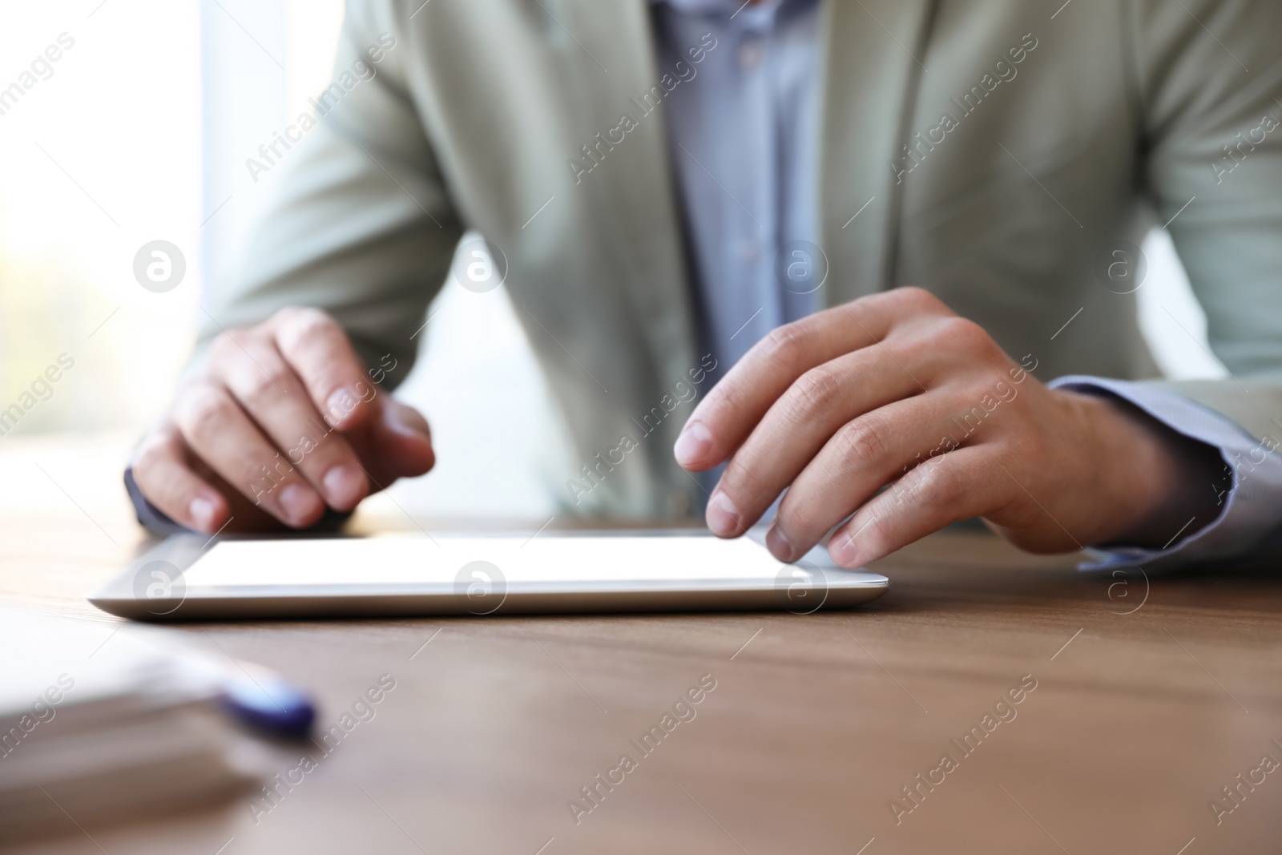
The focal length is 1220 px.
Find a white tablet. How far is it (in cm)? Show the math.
Position in the image: (473, 576)
Edges: (95, 595), (884, 576)
Size in pixels = sqrt((884 - 95)^2 + (595 - 576)^2) = 789 px
True size ≈ 24.2 cm
Distance = focal length * true size / size in pixels = 1220 * 24.2 / 789 = 37.4 cm
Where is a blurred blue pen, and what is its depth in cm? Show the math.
Position in the image: (267, 703)
Edges: (223, 681), (311, 723)
Size in pixels = sqrt((311 - 223)^2 + (723 - 681)^2) = 98 px
True size ≈ 2.1 cm
Distance = focal length * true size / size in pixels = 1220 * 2.1 / 98 = 26.1 cm
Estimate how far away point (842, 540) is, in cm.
39.2
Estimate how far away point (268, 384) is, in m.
0.508
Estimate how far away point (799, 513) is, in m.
0.395
